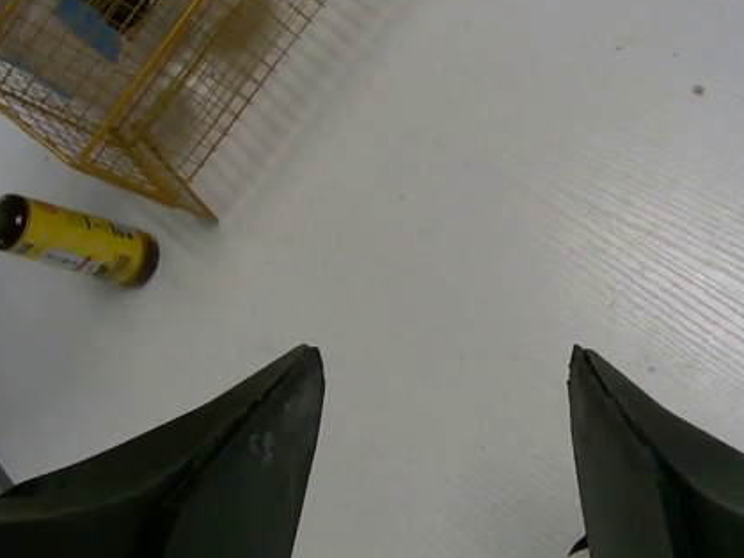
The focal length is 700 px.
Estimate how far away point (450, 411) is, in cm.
40.4
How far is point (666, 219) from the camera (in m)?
0.379
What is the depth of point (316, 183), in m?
0.474
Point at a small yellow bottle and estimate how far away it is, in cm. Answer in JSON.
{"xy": [22, 226], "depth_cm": 42.3}
